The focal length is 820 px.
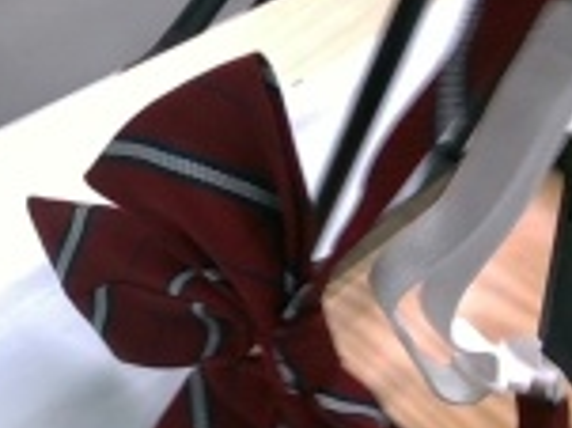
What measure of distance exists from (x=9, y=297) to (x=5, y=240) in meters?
0.03

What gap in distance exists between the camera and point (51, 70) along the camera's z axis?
1321 millimetres

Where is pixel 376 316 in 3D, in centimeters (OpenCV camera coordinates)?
(2.9, 3.4, 28.8)

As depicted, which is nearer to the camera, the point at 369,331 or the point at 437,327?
the point at 437,327

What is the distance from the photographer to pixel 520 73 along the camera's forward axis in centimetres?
12.7

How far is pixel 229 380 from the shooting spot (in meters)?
0.22

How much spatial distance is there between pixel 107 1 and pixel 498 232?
142.9 centimetres

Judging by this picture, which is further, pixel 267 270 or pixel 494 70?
pixel 267 270

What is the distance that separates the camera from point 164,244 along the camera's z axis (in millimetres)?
205

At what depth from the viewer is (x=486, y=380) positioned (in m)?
0.18

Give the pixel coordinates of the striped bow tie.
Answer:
(255, 338)

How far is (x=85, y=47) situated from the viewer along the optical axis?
137.5cm

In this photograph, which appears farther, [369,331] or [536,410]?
[369,331]

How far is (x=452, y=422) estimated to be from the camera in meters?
0.27

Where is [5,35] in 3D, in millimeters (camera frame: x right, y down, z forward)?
(-484, -308, 1350)

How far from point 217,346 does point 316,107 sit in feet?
0.64

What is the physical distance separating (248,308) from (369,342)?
0.11 m

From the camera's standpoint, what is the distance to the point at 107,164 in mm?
186
